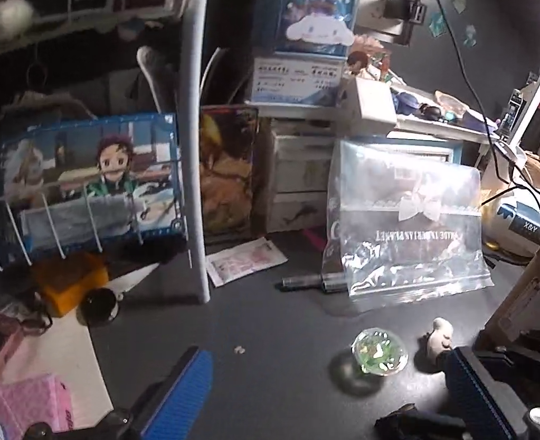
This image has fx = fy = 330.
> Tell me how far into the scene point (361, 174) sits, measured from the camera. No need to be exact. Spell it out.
Three hundred sixteen millimetres.
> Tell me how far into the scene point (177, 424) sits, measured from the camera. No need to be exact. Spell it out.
Eighty-two millimetres.
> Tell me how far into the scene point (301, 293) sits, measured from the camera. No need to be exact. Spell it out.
Three hundred twenty-one millimetres.
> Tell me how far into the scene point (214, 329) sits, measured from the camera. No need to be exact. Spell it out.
Two hundred eighty millimetres.
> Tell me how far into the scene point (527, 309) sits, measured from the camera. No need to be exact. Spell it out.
Two hundred twenty millimetres.
